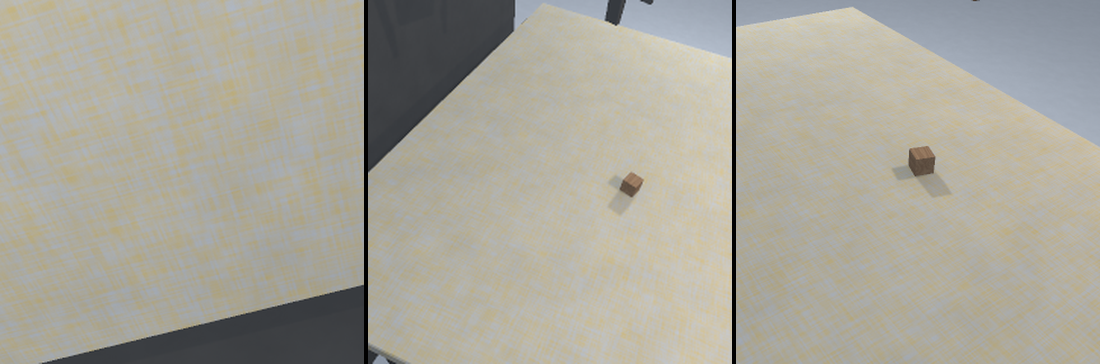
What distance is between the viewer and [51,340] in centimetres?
53.4

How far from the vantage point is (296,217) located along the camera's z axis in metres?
0.47

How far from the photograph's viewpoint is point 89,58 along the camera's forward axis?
391 millimetres

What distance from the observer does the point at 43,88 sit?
0.40 m

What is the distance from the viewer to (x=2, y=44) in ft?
1.26

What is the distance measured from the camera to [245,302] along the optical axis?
0.52 m

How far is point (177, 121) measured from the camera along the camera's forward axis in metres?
0.42

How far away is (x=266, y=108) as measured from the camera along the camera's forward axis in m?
0.41
